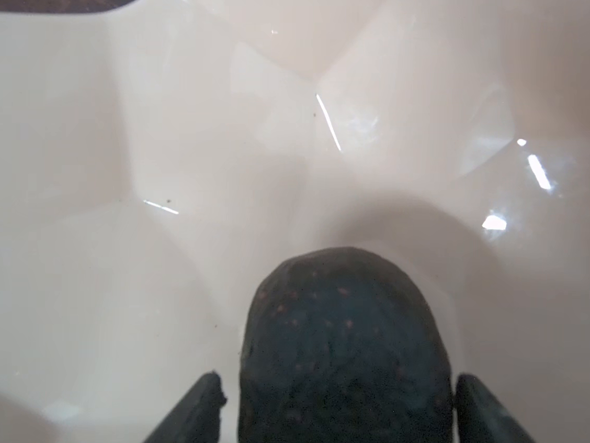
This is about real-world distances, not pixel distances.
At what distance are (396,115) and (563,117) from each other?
4.7cm

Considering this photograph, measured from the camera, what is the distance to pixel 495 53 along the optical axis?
0.09 meters

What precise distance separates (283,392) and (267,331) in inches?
0.48

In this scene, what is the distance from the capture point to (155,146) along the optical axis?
11.3 centimetres

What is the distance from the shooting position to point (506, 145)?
102mm

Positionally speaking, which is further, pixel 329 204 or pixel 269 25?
pixel 329 204

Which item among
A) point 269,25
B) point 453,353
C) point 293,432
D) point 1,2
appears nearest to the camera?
point 293,432

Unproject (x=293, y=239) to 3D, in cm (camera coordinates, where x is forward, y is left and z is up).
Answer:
(12.8, 0.0, -0.6)

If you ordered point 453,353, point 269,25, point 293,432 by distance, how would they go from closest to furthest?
1. point 293,432
2. point 269,25
3. point 453,353

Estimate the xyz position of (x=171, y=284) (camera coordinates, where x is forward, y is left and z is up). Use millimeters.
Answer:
(126, 40, -19)

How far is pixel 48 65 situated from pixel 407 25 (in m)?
0.10

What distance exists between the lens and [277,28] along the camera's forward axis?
10.1cm

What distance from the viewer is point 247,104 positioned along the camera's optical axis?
0.11m

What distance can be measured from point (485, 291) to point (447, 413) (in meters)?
0.05

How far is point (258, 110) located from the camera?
115 millimetres

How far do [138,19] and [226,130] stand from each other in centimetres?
3.7

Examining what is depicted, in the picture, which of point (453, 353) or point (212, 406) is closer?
point (212, 406)

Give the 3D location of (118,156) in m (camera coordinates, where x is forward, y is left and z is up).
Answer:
(0.111, 0.052, 0.019)

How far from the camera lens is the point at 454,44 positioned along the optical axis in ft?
0.31

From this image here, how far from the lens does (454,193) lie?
11.3cm

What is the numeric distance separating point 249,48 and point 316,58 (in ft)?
0.07

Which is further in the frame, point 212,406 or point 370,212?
point 370,212

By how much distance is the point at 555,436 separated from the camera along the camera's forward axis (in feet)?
0.35
